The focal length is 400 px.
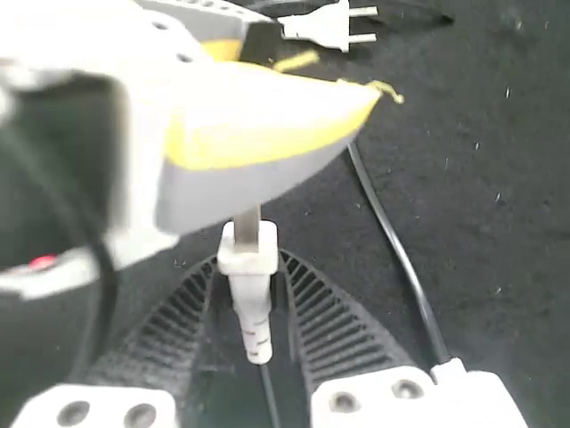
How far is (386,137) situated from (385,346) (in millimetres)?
141

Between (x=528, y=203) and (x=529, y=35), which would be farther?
(x=529, y=35)

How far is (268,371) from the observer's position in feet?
0.55

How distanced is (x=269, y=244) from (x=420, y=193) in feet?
0.36

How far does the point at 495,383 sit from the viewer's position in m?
0.16

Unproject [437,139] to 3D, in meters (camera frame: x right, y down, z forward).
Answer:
(0.081, -0.035, 0.209)

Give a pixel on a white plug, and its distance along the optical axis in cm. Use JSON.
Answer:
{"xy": [248, 303], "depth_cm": 12.1}

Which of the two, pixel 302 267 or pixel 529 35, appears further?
pixel 529 35

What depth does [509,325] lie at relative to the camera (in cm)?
18.0

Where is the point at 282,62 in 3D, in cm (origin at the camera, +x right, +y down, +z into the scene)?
(0.1, -7.9, 21.9)

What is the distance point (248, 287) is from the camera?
11.7cm

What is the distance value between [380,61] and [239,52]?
0.13 meters

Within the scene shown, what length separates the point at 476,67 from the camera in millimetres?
226

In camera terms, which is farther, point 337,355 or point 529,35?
point 529,35

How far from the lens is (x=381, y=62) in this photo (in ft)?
0.73

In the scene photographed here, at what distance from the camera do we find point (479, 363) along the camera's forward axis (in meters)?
0.17

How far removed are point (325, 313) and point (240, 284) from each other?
0.03 m

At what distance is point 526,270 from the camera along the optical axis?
18.9cm
